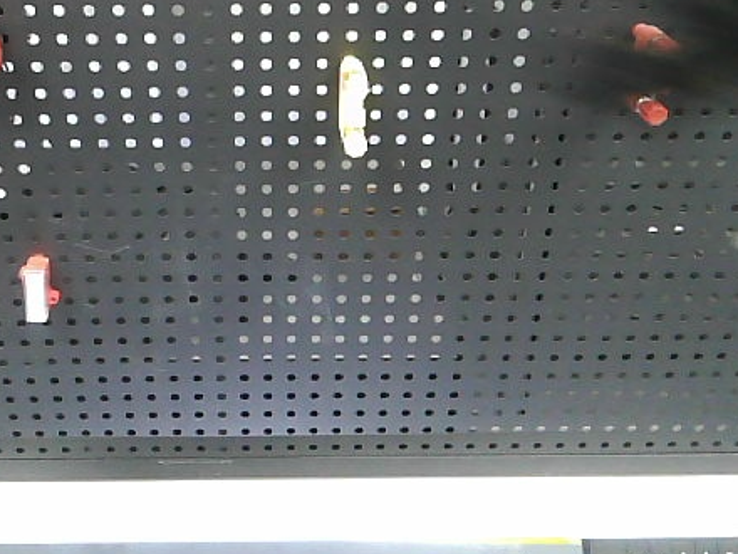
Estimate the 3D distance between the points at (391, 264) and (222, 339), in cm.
12.2
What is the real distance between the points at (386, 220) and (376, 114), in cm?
6.9
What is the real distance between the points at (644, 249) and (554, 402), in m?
0.126
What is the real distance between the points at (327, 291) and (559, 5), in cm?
21.9
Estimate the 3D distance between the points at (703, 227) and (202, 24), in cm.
33.0
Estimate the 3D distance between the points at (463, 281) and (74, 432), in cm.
29.0
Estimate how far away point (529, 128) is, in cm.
48.0
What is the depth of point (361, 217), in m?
0.504
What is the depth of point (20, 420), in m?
0.574
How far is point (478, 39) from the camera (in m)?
0.456
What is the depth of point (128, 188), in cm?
49.4
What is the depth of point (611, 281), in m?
0.527
